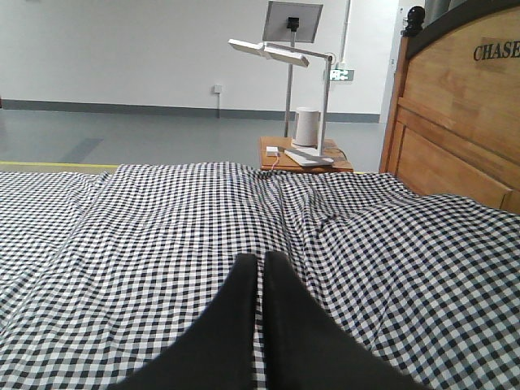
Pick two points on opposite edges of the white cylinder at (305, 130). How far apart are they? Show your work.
Actual span ≈ 18.2 cm
Opposite edges: (304, 146), (308, 108)
Span in the image = √((308 - 304)² + (146 - 108)²) = 38 px
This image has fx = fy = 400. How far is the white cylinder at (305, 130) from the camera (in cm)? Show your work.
Depth = focal length × actual span / span in the image = 400 × 18.2 / 38 = 191.6 cm
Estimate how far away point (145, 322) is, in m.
0.669
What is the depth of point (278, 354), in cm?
8.0
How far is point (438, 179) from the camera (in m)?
1.223
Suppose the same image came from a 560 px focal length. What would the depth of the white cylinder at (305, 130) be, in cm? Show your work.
Depth = focal length × actual span / span in the image = 560 × 18.2 / 38 = 268.2 cm
